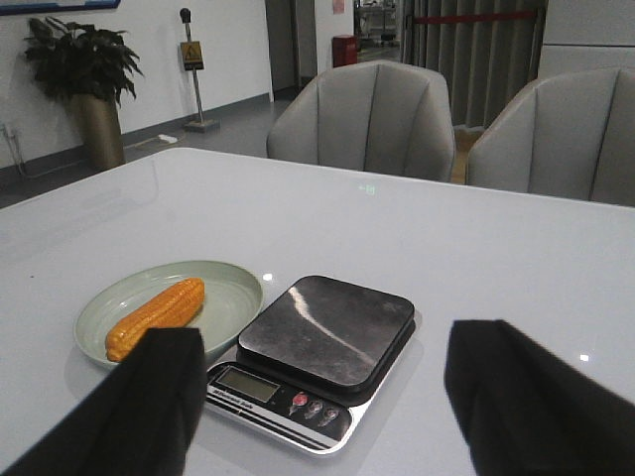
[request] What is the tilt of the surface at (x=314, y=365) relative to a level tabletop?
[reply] ~1 deg
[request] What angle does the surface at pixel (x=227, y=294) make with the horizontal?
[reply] ~10 deg
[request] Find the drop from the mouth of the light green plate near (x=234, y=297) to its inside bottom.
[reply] ~0.9 inches
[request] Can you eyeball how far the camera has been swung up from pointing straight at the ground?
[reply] ~64 deg
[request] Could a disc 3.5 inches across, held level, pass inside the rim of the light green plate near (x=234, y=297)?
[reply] Yes
